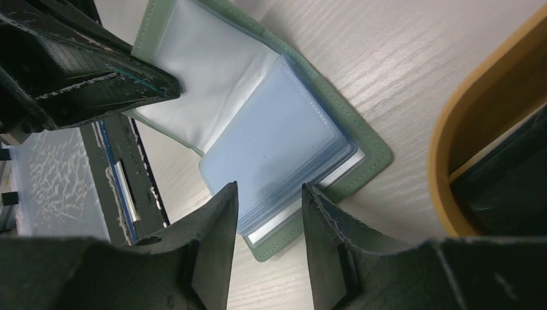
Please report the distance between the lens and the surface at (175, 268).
5.3 cm

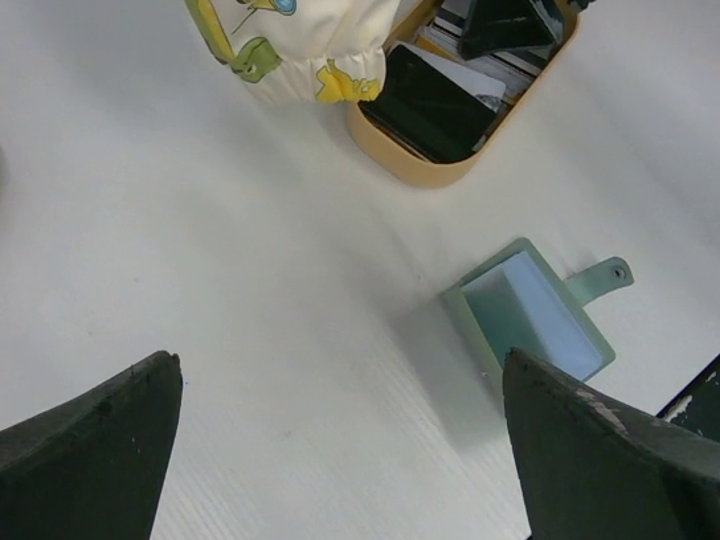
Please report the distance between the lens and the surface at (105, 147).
38.6 cm

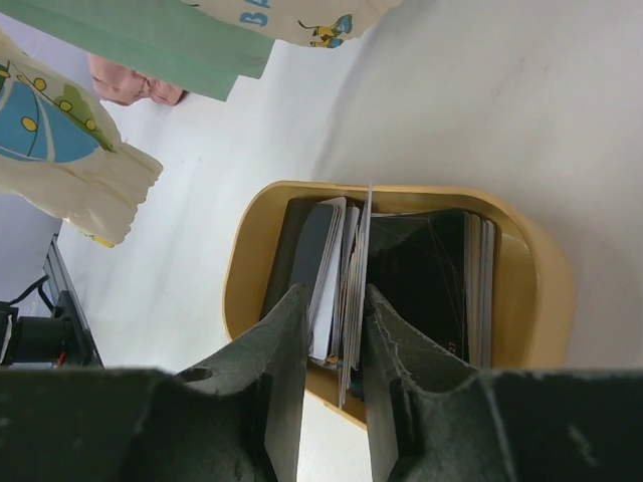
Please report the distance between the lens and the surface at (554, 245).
16.2 cm

